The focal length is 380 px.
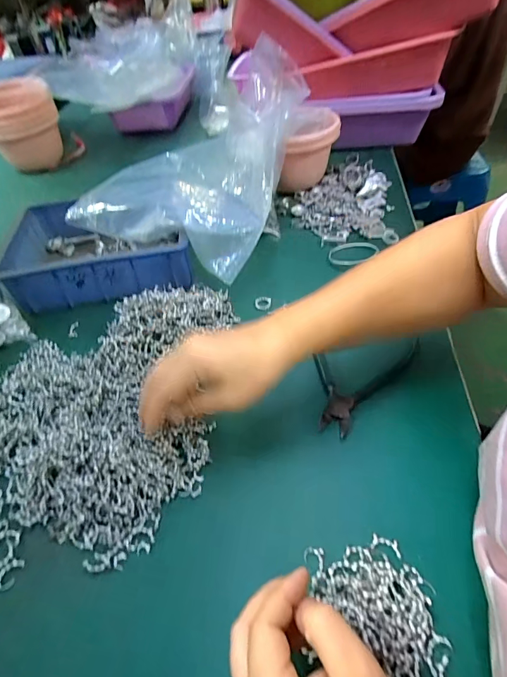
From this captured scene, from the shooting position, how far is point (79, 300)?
49.2 cm

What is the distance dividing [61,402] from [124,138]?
29.11 inches

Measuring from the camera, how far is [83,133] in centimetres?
85.7

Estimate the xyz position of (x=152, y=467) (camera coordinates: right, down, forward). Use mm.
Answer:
(-86, 110, 323)

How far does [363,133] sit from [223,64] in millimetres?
529

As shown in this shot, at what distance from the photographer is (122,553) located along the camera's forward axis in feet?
0.977

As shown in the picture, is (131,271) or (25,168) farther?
(25,168)

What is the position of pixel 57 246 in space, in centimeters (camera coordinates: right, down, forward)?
(-30.2, -14.1, 58.2)

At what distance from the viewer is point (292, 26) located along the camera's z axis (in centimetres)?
56.1

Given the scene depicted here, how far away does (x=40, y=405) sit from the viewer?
0.379 metres

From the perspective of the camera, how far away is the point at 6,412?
0.381 meters

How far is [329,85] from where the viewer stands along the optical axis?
621mm

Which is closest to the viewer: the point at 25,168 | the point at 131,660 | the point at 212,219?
the point at 131,660

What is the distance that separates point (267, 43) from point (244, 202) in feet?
0.616

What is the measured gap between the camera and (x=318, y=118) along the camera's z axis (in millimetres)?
553

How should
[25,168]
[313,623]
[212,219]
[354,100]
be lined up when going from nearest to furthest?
[313,623]
[212,219]
[354,100]
[25,168]

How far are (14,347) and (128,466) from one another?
0.255 m

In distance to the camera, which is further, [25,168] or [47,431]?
[25,168]

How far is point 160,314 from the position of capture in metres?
0.394

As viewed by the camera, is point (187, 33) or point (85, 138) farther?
point (187, 33)

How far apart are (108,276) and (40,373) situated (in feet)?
0.477

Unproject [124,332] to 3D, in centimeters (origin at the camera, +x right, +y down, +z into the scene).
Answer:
(-13.5, -0.6, 39.6)

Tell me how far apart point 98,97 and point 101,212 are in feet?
1.753
